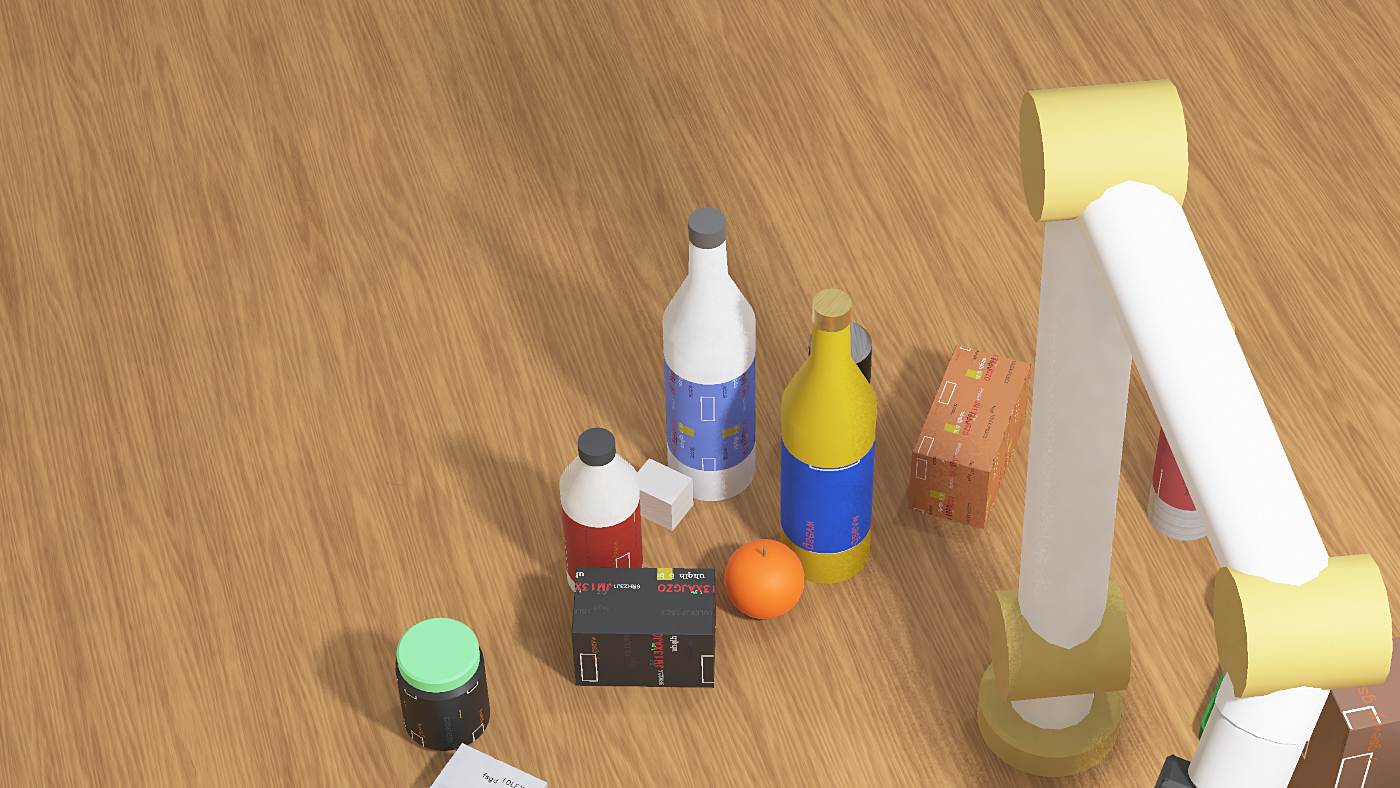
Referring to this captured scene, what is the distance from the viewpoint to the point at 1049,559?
2.058 metres

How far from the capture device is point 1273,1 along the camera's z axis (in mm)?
2820

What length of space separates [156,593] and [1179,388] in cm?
95.1

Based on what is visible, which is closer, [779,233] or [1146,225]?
[1146,225]

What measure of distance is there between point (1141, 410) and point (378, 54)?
86.0cm

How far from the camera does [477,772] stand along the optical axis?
2.180 m

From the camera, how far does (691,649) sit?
2.226 m

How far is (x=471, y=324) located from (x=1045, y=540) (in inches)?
27.38

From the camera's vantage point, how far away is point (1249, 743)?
181.6 cm

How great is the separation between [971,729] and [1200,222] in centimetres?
62.5

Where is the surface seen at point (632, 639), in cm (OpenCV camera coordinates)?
(-5.4, 19.5, 221.9)

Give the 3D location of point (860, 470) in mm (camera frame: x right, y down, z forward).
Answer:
(129, 61, 2239)

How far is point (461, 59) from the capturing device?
278.1 centimetres

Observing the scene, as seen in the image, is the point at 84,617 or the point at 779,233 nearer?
the point at 84,617

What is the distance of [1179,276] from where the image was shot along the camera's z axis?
1801 millimetres

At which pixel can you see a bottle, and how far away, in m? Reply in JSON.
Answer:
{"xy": [600, 507], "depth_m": 2.234}

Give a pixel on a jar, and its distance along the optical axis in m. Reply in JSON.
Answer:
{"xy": [442, 684], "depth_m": 2.159}

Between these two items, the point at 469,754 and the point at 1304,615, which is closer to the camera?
the point at 1304,615

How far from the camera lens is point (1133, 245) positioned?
1.803 metres
